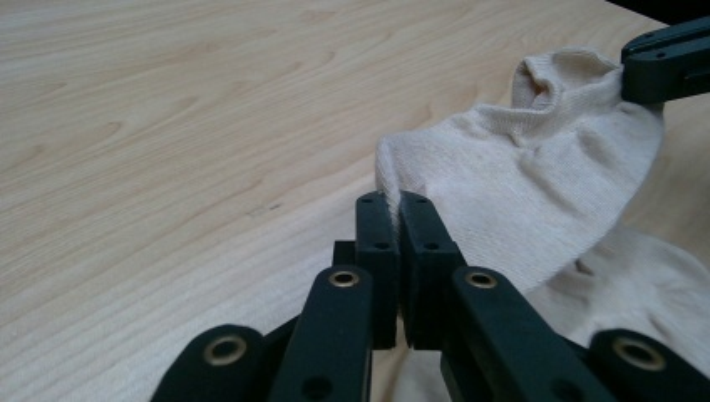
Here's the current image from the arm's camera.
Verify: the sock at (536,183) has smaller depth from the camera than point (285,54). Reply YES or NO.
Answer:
YES.
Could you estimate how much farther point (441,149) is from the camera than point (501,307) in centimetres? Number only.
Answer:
8.3
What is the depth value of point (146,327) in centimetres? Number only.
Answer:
14.9
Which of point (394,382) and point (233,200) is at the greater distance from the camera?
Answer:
point (233,200)
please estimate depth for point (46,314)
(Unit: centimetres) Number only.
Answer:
15.0
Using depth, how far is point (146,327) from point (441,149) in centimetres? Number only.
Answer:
14.1
